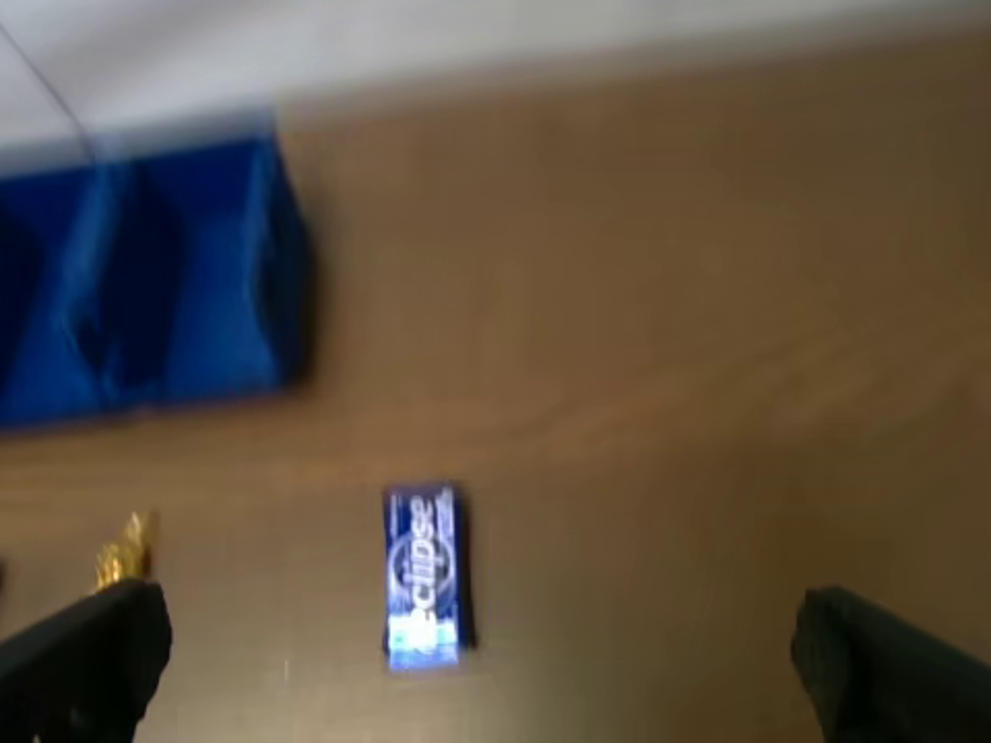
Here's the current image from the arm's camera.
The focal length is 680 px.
**Question:** Relative to the gripper, is the blue pack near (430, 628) positioned on the left or the right in this image?
[a] right
[b] left
**Answer:** b

**Question:** Does a forward move of 6 centimeters take the gripper's fingertips past the blue pack?
[a] Yes
[b] No
**Answer:** b

